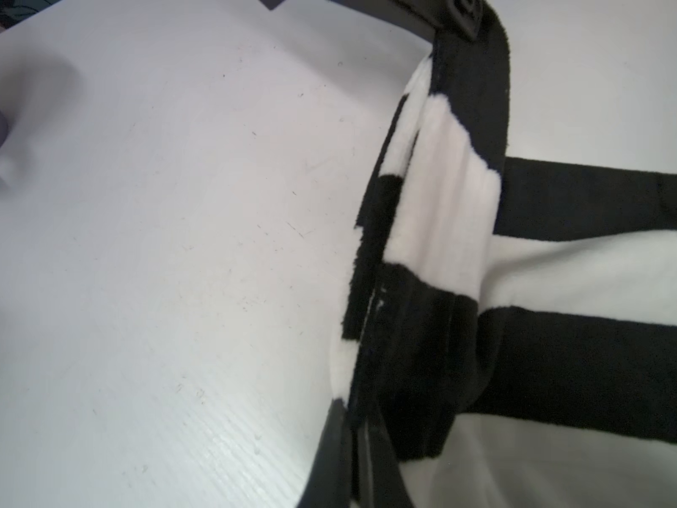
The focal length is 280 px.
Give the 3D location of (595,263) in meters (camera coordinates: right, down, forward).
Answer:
(0.165, 0.006, 0.175)

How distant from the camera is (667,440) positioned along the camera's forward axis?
0.146 meters

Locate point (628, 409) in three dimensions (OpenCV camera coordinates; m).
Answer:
(0.160, 0.080, 0.150)

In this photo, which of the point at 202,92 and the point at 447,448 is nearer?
the point at 447,448

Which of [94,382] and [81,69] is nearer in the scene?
[94,382]

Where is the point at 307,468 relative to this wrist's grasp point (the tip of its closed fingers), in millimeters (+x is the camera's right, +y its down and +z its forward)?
(-22, 61, 64)

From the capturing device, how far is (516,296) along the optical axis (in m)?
0.174

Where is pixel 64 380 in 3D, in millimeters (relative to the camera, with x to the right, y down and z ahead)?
(-168, 72, 182)

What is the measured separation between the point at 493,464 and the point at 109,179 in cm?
31.6

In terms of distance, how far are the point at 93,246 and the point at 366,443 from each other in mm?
234

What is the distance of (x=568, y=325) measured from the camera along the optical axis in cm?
16.4

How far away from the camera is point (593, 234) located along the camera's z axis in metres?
0.185

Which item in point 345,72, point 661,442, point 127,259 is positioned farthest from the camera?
point 345,72

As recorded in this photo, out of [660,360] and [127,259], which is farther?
[127,259]

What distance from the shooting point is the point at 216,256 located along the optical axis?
203 millimetres

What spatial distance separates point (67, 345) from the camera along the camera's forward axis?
0.189 m

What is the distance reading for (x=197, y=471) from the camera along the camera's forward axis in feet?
0.535

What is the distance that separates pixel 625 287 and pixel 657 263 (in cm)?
2.7

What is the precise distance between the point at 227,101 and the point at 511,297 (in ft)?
0.862

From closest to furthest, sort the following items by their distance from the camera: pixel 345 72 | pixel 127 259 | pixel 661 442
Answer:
1. pixel 661 442
2. pixel 127 259
3. pixel 345 72

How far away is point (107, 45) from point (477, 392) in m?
0.409

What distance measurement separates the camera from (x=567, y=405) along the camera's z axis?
0.502ft

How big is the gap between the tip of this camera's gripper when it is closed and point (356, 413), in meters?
0.016

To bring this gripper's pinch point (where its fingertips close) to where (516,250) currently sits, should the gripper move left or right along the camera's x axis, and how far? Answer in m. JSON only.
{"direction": "right", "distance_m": 0.116}

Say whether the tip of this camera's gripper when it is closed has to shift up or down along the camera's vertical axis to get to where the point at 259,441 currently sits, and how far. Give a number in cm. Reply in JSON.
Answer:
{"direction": "down", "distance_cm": 5.0}

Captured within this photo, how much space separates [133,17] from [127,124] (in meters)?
0.124

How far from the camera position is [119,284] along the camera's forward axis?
200mm
